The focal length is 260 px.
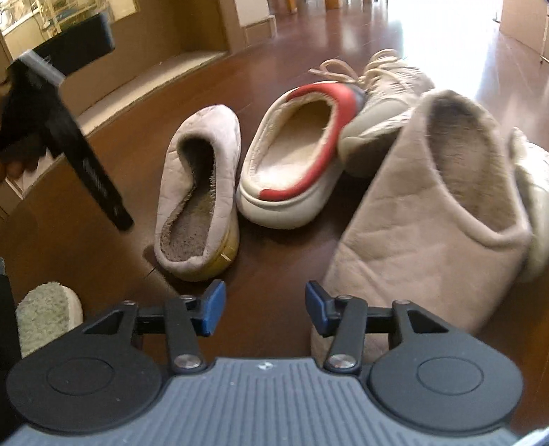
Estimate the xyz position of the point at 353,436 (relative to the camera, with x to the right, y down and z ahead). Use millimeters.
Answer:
(15, 39, 35)

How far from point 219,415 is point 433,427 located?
0.042 metres

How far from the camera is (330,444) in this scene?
0.034 m

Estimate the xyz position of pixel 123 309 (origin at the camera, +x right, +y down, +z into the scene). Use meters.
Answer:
(-0.054, 0.030, 0.079)

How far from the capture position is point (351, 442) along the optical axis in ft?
0.111

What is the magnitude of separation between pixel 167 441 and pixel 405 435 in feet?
0.145

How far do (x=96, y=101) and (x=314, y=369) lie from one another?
797 millimetres

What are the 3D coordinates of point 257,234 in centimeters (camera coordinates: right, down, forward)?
(-1.5, 1.0, 23.4)

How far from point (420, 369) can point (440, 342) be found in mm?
14

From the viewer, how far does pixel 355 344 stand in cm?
6.4

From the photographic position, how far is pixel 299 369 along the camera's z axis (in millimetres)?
54

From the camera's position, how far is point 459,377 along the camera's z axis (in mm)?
42

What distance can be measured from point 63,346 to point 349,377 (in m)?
0.075

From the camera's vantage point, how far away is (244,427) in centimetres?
3.8

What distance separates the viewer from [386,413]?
0.038 meters

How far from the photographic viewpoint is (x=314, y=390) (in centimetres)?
4.6

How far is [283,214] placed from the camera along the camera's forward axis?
0.702 feet

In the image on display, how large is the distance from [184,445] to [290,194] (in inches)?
7.58
